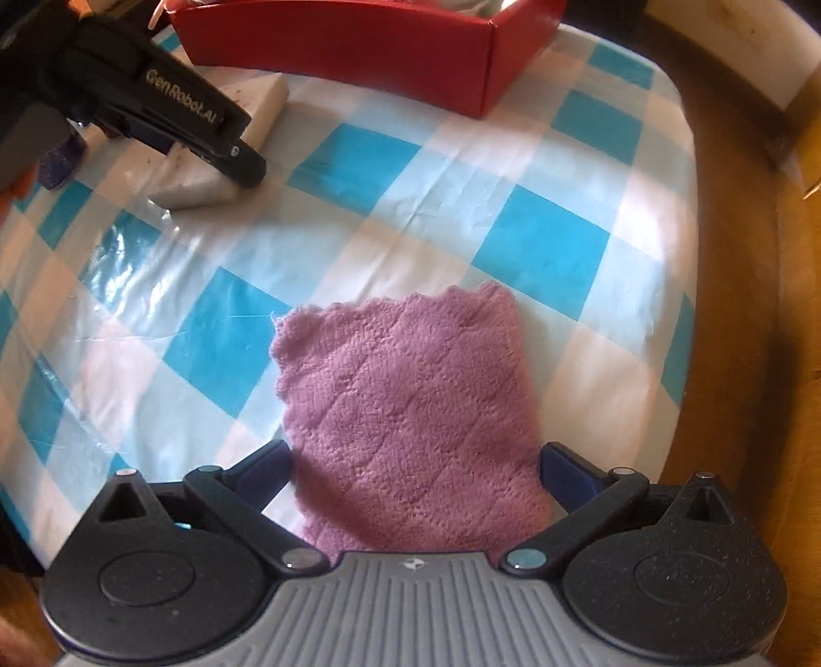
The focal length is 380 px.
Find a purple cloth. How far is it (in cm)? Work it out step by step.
Pixel: (411, 411)
Edge pixels: (293, 449), (535, 410)
Size in the image = √((535 - 293)² + (449 - 410)²) = 245 px
Real size ≈ 9.2 cm
Depth = focal length · real size / size in the image = 380 · 9.2 / 245 = 14.3 cm
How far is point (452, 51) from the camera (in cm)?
15.2
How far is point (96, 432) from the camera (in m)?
0.152
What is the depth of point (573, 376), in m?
0.155
